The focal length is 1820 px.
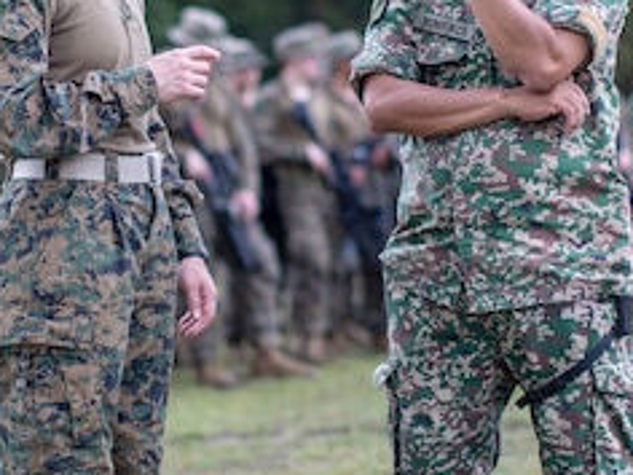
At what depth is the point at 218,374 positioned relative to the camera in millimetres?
12680

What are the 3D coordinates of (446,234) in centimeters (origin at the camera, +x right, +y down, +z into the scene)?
(34, -1, 477)

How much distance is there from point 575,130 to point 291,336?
972cm

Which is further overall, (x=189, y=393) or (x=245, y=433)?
(x=189, y=393)

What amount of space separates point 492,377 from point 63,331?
1.14 m

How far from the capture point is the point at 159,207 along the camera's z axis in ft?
15.7

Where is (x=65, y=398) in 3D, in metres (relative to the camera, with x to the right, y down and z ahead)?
(-0.62, 0.40, 4.53)

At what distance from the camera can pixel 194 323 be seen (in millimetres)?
4993

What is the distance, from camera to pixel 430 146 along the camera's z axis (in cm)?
482

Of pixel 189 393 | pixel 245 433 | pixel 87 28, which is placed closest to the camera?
pixel 87 28

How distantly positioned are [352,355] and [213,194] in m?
2.17

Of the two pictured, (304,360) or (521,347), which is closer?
(521,347)

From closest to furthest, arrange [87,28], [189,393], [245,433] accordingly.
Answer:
[87,28], [245,433], [189,393]

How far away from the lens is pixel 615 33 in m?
4.72

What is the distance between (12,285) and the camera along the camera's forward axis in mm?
4533

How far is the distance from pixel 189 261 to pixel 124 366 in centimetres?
37

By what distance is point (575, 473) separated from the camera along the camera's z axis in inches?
183

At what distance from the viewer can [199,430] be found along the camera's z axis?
10.5 metres

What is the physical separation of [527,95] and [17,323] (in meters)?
1.40

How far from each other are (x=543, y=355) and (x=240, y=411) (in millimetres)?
6769

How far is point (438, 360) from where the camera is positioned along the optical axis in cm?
480

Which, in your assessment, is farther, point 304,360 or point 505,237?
point 304,360

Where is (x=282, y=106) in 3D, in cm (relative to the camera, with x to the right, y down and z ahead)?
(-26, -101, 1389)
